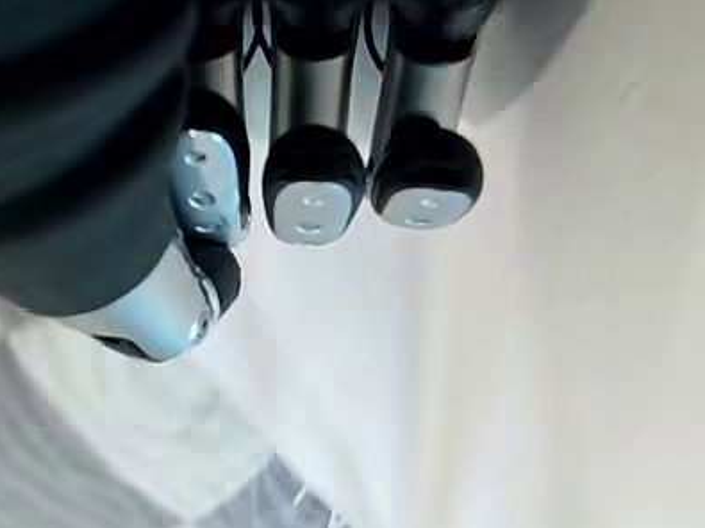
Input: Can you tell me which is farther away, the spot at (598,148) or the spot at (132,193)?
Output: the spot at (598,148)
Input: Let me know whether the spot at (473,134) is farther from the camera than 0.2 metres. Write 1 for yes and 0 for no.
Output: 0
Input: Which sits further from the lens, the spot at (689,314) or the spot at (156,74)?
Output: the spot at (689,314)
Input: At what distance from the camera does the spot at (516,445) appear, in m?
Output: 0.216 metres
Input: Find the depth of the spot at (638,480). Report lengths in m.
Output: 0.211 metres
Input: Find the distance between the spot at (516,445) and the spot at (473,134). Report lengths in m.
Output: 0.120 metres
